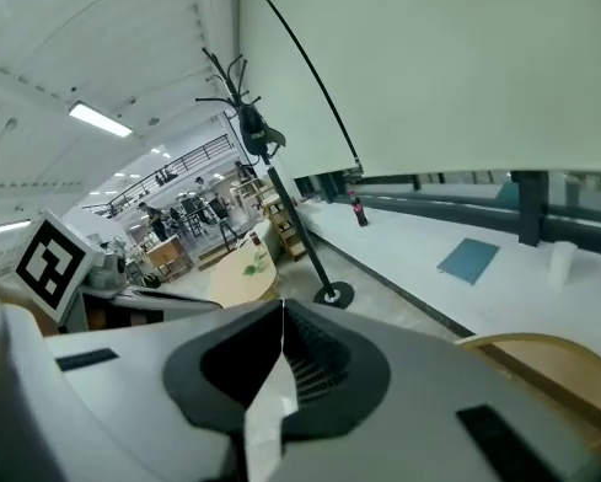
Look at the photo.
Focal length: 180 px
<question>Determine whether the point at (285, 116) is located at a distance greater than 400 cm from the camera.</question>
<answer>No</answer>
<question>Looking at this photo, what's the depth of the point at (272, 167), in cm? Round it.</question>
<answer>Somewhere near 95 cm.</answer>
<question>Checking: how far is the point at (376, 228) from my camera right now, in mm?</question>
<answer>1095 mm or so.</answer>
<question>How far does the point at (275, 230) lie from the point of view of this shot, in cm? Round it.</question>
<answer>Somewhere near 222 cm.</answer>
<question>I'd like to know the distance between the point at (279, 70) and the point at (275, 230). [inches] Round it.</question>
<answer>Just about 65 in.</answer>
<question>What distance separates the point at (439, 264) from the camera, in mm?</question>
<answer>The depth is 621 mm.</answer>
